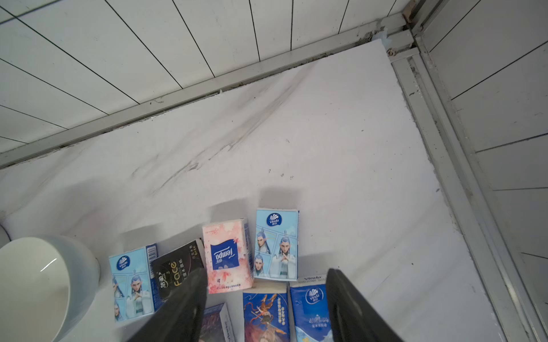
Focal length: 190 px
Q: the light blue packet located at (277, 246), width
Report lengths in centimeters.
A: Probably around 4.9 cm.
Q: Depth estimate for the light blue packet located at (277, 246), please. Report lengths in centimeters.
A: I'd say 22.0 cm.
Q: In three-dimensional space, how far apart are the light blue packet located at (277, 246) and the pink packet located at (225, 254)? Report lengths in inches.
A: 2.5 in
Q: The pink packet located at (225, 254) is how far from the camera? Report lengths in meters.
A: The pink packet located at (225, 254) sits about 0.225 m away.
